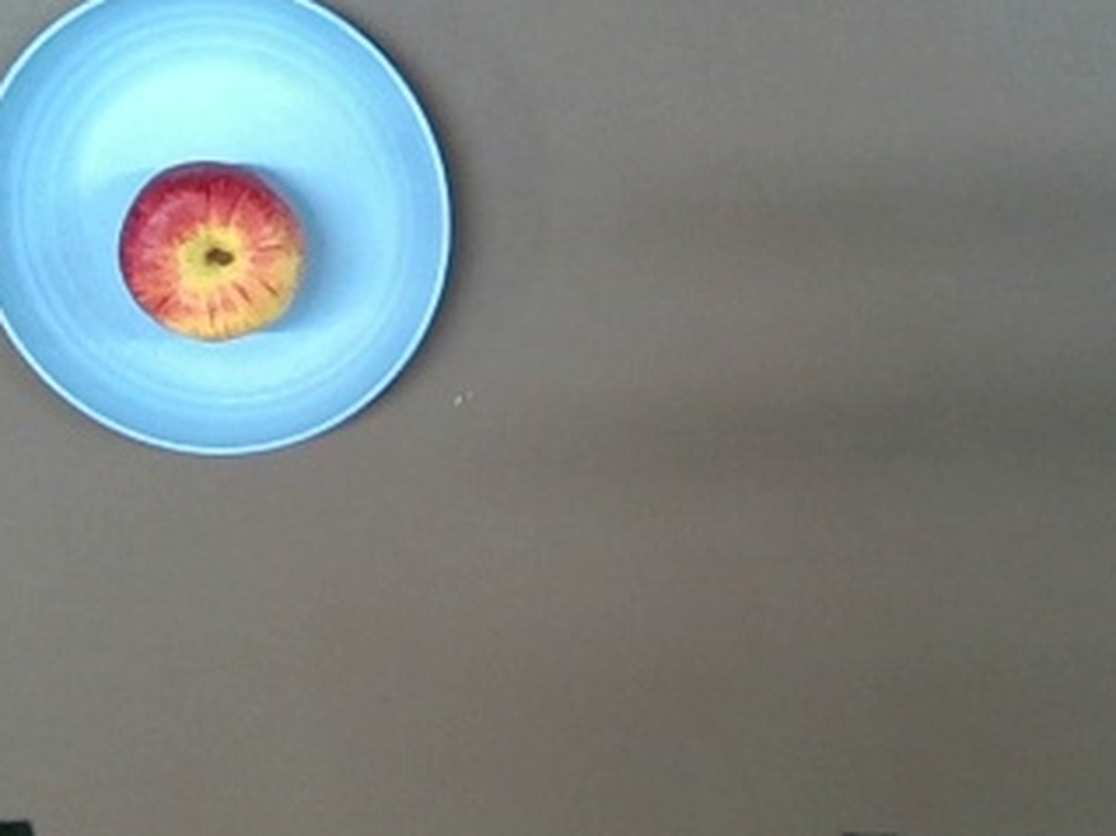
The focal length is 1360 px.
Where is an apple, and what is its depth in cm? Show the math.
Pixel: (208, 243)
Opposite edges: (120, 251), (302, 251)
Size in the image = 302 - 120 = 182 px
Actual size ≈ 7.0 cm
Distance = focal length * actual size / size in the image = 1360 * 7.0 / 182 = 52.3 cm
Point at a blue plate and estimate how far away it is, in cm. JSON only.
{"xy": [169, 71], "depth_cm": 56.5}
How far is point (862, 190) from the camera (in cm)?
58.6
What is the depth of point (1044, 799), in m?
0.660
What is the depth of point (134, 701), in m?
0.641
